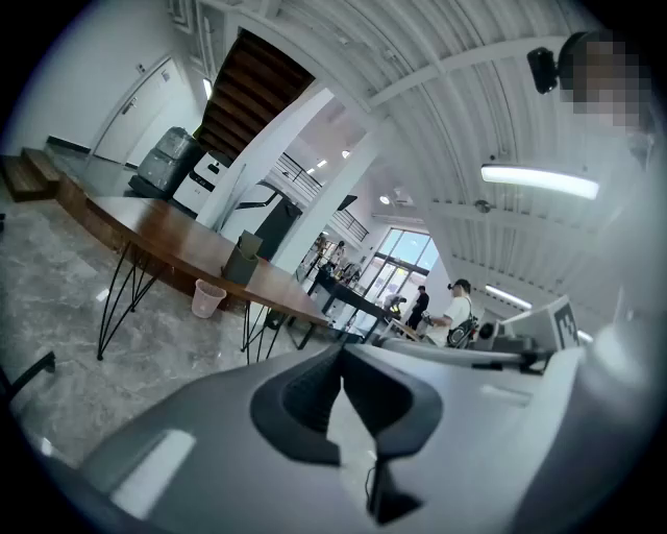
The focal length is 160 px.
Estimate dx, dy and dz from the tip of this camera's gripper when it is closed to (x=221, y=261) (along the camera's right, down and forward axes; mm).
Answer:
(-476, -81, 455)

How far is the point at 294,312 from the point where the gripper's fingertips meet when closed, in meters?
0.565

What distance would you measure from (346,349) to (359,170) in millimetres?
1734

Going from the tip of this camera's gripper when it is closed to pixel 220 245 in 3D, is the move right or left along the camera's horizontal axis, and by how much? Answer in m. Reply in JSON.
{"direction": "left", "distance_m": 0.603}

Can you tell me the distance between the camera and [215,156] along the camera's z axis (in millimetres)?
1382

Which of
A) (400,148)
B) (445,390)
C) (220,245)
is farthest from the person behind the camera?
(400,148)

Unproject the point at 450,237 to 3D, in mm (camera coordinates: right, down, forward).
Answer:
(2404, -642, 2824)

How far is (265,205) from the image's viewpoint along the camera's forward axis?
1552 mm

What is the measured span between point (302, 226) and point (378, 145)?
4.122 ft

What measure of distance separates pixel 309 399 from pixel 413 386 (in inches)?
2.07

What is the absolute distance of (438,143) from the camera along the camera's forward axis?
1374 mm

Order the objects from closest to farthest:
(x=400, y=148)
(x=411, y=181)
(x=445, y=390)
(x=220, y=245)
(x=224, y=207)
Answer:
(x=445, y=390) < (x=220, y=245) < (x=224, y=207) < (x=400, y=148) < (x=411, y=181)

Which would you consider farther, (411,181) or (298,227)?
(411,181)

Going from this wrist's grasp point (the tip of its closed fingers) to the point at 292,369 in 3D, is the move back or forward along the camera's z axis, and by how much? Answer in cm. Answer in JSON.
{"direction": "back", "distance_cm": 4.1}

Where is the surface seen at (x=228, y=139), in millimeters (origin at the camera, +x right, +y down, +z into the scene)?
(-1656, -2005, 1755)

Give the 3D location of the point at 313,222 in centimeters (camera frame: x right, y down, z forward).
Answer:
(-20.9, -42.8, 144.3)

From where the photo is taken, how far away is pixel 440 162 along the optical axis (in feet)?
5.226

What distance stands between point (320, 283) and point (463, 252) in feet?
10.677

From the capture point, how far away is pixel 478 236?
222.5 centimetres

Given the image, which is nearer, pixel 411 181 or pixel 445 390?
pixel 445 390

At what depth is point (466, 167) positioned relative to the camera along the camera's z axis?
139.6 centimetres

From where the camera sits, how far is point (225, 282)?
18.43 inches

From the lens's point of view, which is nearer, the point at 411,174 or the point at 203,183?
the point at 203,183

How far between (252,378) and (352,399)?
68mm

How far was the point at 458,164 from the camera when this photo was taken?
4.725 ft

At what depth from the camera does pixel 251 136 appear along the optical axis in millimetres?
1847

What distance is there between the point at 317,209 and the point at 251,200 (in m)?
0.757
